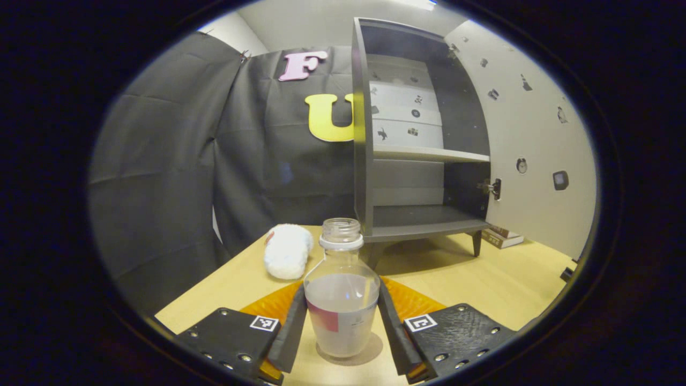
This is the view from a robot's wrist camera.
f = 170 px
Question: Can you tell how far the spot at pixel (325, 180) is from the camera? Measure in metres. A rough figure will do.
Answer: Approximately 0.80 metres.

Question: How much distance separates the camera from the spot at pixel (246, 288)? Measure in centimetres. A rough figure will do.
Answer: Estimated at 32 centimetres.

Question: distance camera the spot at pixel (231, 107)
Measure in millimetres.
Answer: The camera is 718 millimetres from the spot at pixel (231, 107).

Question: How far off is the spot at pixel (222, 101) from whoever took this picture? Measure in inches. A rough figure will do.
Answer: Around 27 inches.

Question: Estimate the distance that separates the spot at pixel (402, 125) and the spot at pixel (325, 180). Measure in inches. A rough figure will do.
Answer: The distance is about 18 inches.

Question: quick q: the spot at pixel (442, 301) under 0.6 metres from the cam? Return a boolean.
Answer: True

